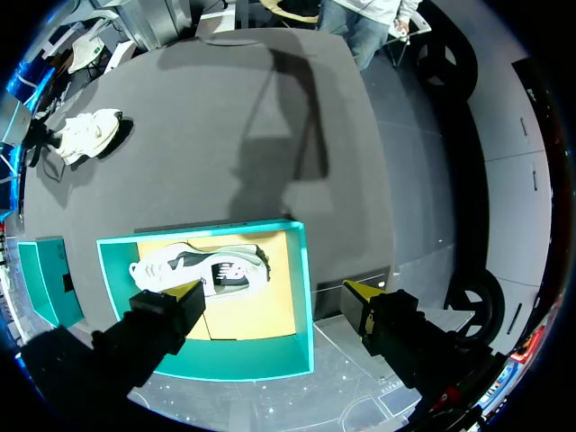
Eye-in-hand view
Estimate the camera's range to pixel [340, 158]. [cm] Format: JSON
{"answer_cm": 42.0}
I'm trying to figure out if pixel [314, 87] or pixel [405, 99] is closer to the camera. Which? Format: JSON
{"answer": "pixel [314, 87]"}
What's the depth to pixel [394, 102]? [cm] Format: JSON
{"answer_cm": 127.8}
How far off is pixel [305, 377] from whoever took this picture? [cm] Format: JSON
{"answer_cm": 40.9}
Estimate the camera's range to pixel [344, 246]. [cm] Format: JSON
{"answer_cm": 42.2}
